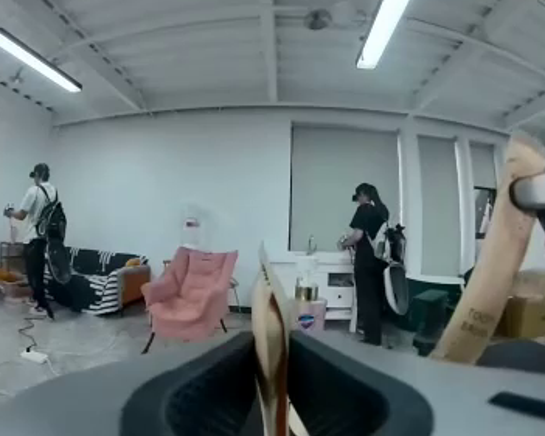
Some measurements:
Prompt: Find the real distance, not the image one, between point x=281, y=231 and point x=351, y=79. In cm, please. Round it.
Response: 210

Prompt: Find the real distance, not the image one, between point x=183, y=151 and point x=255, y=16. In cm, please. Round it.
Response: 195

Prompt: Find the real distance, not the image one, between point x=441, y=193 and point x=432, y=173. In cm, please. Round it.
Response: 33

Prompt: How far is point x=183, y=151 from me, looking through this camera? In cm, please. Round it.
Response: 303

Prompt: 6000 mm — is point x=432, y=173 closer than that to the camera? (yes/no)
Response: Yes

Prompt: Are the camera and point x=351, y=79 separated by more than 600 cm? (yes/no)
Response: No

